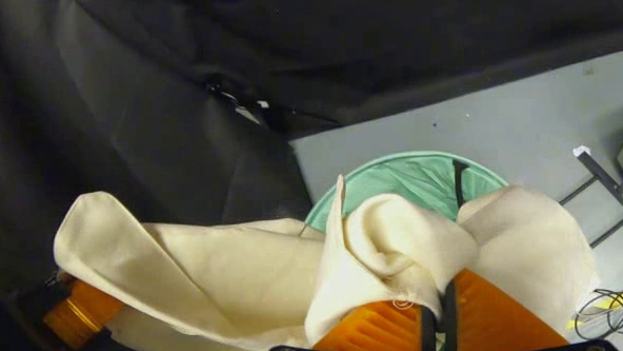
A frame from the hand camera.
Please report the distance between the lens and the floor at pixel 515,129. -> Roughly 93 cm.
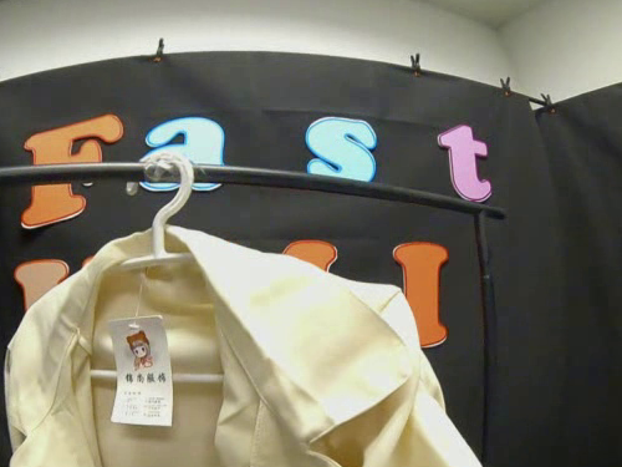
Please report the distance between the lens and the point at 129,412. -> Roughly 26 cm.
